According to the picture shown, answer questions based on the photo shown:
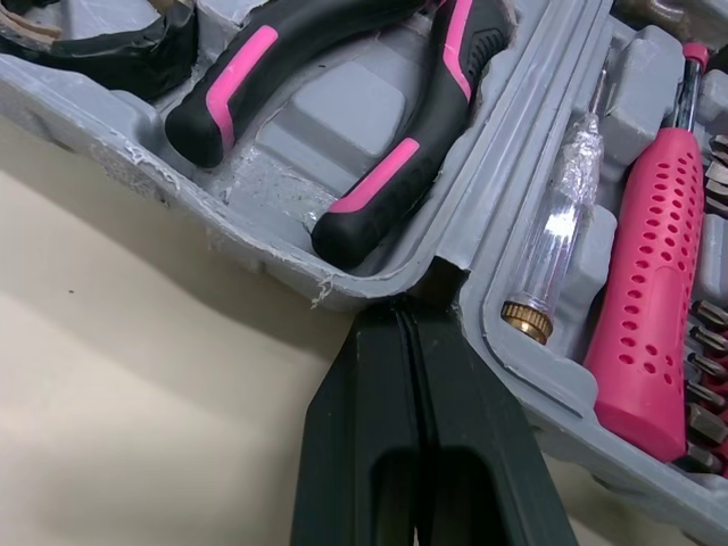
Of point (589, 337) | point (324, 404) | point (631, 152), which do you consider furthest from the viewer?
point (631, 152)

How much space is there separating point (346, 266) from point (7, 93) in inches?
2.58

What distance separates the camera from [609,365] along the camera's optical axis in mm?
91

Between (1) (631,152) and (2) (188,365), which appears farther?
(1) (631,152)

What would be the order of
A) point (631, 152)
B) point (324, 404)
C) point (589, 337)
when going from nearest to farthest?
1. point (324, 404)
2. point (589, 337)
3. point (631, 152)

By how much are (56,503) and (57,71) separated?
0.246ft

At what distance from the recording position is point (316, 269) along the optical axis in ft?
0.245

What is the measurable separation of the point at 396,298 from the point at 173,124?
5.5cm

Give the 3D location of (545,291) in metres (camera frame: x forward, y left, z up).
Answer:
(0.094, -0.038, -0.004)

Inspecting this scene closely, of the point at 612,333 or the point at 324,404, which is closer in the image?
the point at 324,404

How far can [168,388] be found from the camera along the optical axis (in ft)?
0.285

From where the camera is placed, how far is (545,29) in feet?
0.413

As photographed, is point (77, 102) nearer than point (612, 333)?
Yes

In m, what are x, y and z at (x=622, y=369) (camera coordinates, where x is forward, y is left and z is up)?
(0.090, -0.053, -0.020)

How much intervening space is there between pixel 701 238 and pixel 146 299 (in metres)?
0.142

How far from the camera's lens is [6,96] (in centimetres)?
7.6

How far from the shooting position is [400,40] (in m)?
0.123

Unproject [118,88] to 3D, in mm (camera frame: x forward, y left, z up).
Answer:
(91, 51, 38)

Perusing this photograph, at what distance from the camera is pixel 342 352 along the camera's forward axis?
72mm

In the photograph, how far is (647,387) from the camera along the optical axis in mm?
87

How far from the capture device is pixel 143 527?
7.7cm

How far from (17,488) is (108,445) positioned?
0.014 m

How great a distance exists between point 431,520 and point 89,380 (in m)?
0.067
